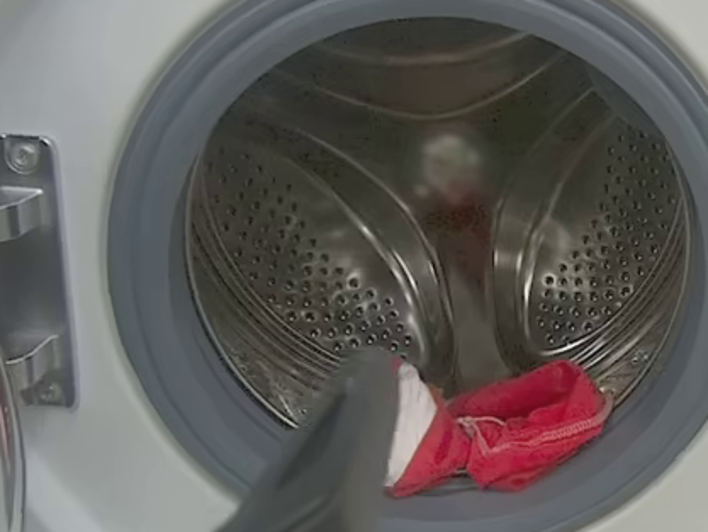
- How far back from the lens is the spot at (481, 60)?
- 73.5 cm or so.
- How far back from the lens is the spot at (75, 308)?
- 46.2 cm or so.
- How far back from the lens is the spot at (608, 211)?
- 75.2 cm or so.
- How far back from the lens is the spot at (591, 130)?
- 73.2 cm or so.
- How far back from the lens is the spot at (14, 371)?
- 44.3 cm or so.
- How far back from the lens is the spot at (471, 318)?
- 82.4 cm or so.
